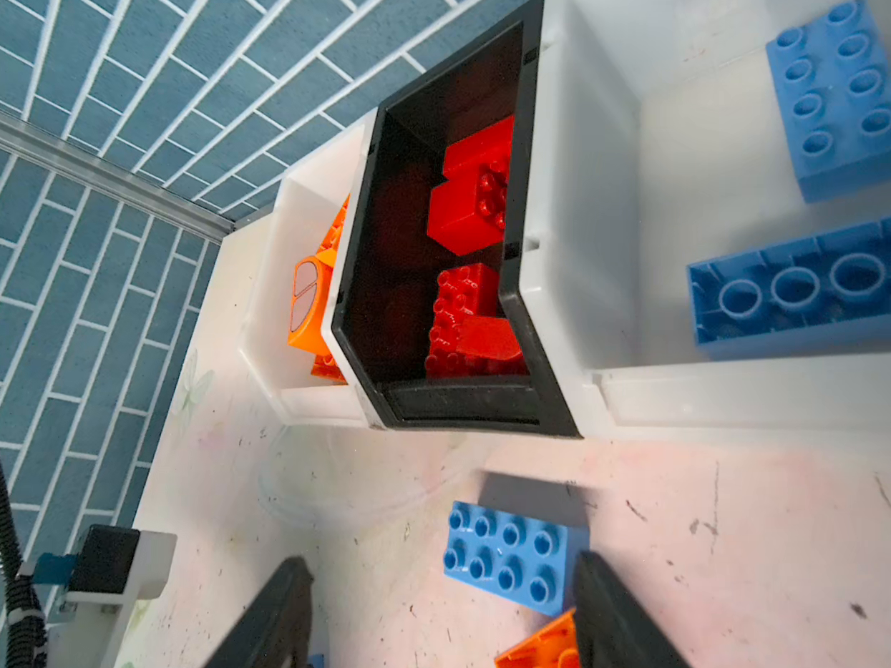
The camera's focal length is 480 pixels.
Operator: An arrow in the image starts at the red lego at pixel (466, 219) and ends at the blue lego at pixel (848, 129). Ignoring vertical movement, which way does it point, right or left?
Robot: right
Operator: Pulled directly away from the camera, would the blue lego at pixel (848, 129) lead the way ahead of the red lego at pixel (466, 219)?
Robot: no
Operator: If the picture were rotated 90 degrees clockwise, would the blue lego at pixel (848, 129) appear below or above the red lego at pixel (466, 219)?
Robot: below
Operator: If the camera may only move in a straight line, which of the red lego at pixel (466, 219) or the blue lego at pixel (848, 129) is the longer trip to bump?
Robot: the red lego
